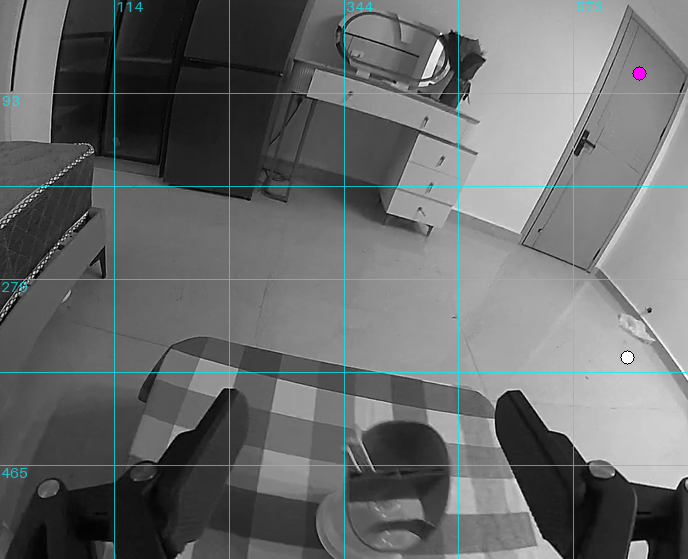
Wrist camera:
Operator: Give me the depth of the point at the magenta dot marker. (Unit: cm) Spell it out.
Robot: One hundred seventy centimetres
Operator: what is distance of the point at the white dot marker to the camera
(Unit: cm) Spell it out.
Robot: One hundred seventy-one centimetres
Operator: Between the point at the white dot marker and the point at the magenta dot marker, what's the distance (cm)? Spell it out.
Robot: Two hundred six centimetres
